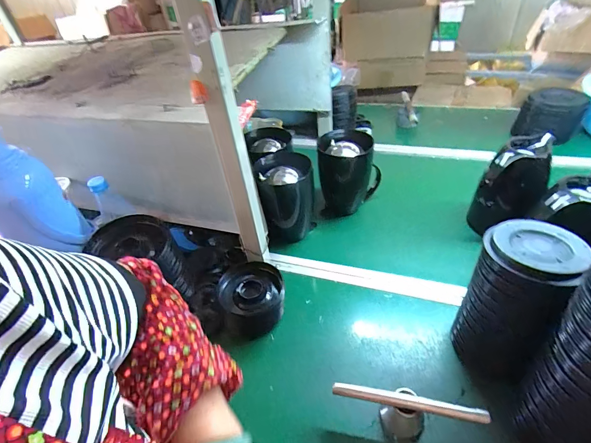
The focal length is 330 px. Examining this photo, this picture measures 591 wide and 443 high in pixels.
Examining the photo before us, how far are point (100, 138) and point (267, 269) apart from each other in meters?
0.44

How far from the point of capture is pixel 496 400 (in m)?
0.48

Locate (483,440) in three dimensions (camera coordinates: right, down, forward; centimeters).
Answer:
(26.1, 30.6, 45.0)

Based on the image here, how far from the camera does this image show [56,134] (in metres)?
0.71

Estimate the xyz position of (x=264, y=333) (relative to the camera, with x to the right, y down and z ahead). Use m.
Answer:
(-0.057, 0.207, 0.598)

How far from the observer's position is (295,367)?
55.9 cm

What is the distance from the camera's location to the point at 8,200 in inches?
21.51

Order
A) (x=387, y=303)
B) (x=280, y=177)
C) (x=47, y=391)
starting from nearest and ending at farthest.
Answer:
(x=47, y=391)
(x=387, y=303)
(x=280, y=177)

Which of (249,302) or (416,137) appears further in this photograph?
(416,137)

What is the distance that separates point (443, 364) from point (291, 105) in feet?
2.79

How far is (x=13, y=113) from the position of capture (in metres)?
0.73

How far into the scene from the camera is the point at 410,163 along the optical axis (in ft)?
3.23

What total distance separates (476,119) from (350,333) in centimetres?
102.0

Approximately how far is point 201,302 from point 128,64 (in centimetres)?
63.3

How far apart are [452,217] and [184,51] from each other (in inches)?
29.45

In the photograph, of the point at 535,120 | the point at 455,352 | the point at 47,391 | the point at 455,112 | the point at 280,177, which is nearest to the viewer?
the point at 47,391

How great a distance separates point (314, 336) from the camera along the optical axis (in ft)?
1.97

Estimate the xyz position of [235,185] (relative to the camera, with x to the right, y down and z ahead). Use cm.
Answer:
(-11.8, -7.0, 65.4)

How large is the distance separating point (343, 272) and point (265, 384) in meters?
0.28

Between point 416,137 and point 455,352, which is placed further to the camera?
point 416,137

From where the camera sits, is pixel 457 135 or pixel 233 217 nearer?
pixel 233 217

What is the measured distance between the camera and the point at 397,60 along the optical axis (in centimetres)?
162.8

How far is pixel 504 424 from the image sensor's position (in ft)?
1.51
